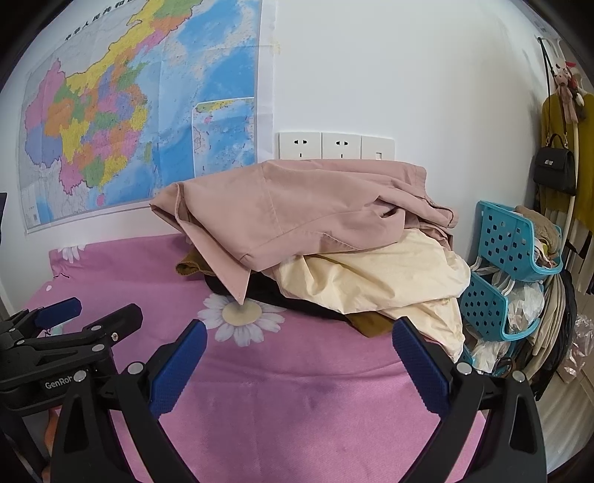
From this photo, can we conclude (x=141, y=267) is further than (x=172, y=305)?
Yes

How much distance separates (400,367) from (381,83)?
1.785 ft

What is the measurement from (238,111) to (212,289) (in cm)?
34.7

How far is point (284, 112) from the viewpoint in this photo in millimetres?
394

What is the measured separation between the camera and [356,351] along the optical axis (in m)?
0.269

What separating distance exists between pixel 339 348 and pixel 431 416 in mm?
149

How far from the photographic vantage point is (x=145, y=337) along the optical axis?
0.265 meters

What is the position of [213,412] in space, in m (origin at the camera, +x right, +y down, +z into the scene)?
(-0.089, 0.161, 0.182)

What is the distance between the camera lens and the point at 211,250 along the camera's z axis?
0.271 meters

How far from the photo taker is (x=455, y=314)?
0.969 feet

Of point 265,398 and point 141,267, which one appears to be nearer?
point 265,398

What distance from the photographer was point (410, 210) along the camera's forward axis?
318mm

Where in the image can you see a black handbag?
[555,171]

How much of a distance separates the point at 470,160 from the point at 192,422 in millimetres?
820

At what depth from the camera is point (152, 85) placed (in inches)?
12.02

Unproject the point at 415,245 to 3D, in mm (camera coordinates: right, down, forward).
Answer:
(160, -14, 286)

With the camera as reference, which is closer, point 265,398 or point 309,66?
point 265,398

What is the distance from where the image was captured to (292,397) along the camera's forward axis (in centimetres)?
21.1
